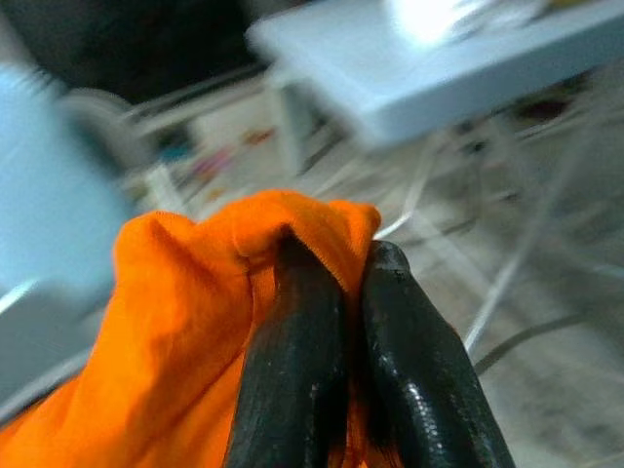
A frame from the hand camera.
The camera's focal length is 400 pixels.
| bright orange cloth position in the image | x=185, y=331 |
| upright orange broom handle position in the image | can't see any upright orange broom handle |
